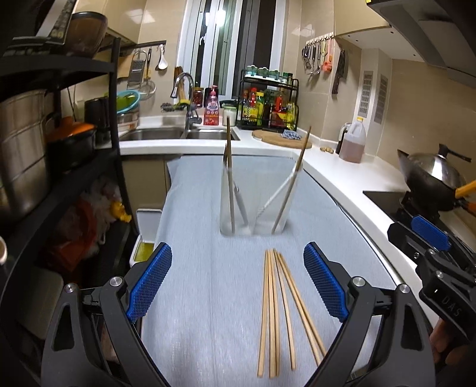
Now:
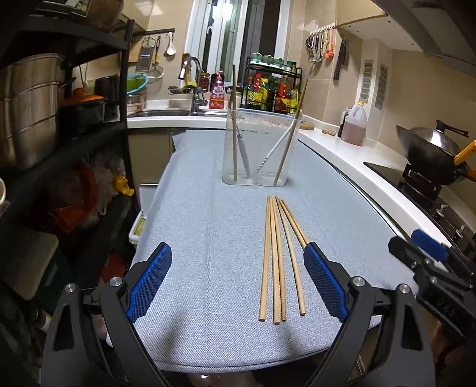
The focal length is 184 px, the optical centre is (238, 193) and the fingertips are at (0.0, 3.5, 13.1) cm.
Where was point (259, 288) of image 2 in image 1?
[257, 349]
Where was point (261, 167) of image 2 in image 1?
[259, 215]
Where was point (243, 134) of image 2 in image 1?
[240, 183]
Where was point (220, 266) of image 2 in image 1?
[223, 333]
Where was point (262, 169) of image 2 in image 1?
[261, 216]
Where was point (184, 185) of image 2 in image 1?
[183, 241]
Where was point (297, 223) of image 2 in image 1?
[294, 282]
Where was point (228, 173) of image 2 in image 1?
[226, 221]
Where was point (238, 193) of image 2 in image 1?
[237, 249]
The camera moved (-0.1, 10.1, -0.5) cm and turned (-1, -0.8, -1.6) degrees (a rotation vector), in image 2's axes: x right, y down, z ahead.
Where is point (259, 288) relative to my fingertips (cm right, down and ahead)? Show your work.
Match in image 1: (257, 349)
Lens distortion: too large to triangulate
Depth ~ 18.7 cm
Right of the camera ~ 2.3 cm
Down from the camera ~ 10.6 cm
From the fingertips = (right, down, depth) - fingertips = (2.3, 10.6, 18.7) - (0.0, 3.5, 13.1) = (2.3, 7.1, 5.6) cm
Would the fingertips close on that exact spot? no
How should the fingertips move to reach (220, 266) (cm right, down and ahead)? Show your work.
Match in image 1: (223, 333)
Lens distortion: too large to triangulate
Depth ~ 20.6 cm
Right of the camera ~ -2.1 cm
Down from the camera ~ 8.7 cm
From the fingertips = (right, down, depth) - fingertips = (-2.1, 8.7, 20.6) - (0.0, 3.5, 13.1) = (-2.1, 5.2, 7.5) cm
Would the fingertips close on that exact spot? no
